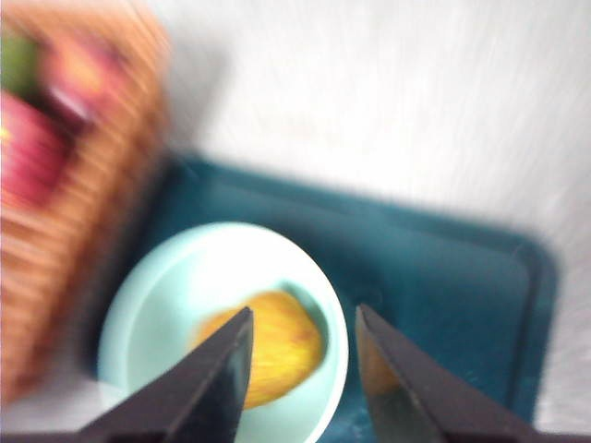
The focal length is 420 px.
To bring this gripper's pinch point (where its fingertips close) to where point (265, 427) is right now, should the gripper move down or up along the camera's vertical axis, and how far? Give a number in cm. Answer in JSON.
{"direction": "down", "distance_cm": 8.6}

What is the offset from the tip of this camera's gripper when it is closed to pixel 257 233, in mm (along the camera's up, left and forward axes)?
(23, 26, 106)

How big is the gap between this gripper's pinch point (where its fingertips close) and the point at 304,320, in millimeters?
102

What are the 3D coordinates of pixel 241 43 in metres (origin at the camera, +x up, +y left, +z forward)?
(0.141, 0.049, 0.334)

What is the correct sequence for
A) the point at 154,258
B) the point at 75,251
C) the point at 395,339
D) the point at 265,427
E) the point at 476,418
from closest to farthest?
the point at 476,418, the point at 395,339, the point at 265,427, the point at 75,251, the point at 154,258

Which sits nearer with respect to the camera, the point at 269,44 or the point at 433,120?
the point at 433,120

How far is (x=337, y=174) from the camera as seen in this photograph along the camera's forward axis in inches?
10.96

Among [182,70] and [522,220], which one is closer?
[522,220]

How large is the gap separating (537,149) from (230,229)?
0.191 meters

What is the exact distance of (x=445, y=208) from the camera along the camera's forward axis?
9.93 inches

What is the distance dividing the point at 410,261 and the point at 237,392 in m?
0.164

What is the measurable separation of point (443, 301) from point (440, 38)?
0.605 ft

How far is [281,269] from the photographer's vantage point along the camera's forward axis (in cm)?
24.3

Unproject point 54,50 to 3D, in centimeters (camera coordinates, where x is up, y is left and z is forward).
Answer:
(10.7, 15.6, 26.3)

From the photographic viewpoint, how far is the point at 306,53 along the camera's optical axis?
317mm

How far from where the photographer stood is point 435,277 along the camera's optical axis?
240 millimetres

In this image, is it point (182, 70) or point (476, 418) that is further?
point (182, 70)

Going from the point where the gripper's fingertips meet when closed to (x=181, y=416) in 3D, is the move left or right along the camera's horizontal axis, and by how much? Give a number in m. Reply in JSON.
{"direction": "left", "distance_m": 0.021}

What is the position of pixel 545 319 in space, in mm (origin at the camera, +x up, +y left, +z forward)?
(-52, -127, 219)

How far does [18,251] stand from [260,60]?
0.755 ft

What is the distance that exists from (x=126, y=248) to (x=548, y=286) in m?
0.264

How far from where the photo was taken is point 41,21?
1.001 ft

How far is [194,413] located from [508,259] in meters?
0.208

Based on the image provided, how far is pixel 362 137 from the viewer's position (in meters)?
0.284

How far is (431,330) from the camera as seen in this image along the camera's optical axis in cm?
23.2

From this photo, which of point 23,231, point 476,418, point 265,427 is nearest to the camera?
point 476,418

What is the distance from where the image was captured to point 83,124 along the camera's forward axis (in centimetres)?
27.4
